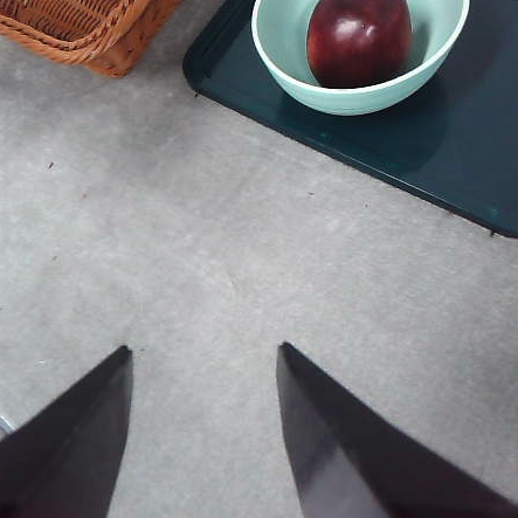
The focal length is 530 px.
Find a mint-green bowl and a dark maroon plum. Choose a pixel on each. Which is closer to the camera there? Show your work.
Mint-green bowl: pixel (287, 9), depth ≈ 34.1 cm
Dark maroon plum: pixel (357, 33), depth ≈ 29.6 cm
Compare the depths: 29.6 < 34.1
Closer: dark maroon plum
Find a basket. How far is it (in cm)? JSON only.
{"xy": [70, 5], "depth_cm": 44.7}
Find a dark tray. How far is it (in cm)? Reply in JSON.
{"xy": [474, 145], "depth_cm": 31.1}
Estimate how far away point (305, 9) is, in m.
0.35
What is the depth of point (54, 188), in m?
0.39
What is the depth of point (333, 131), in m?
0.34
